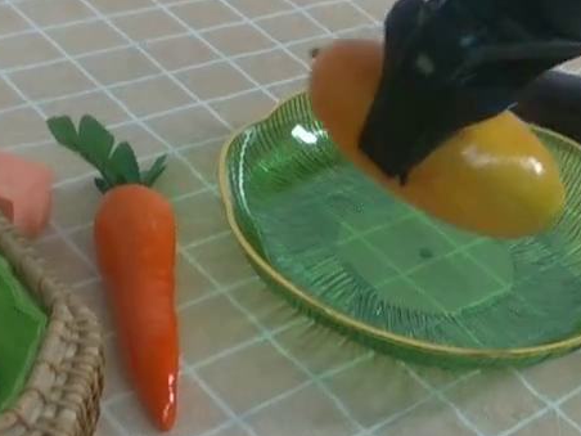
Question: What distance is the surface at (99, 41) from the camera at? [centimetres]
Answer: 76.3

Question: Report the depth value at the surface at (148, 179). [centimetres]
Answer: 63.9

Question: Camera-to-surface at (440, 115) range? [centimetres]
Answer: 45.0

